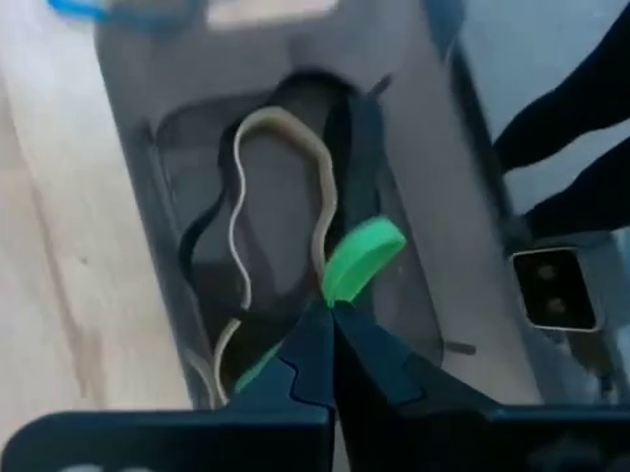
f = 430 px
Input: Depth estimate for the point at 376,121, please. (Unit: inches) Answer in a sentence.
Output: The depth is 7.4 inches.
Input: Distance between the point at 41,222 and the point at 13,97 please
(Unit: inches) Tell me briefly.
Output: Just about 2.4 inches.
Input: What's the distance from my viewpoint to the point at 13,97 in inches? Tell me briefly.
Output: 7.3 inches from the camera.
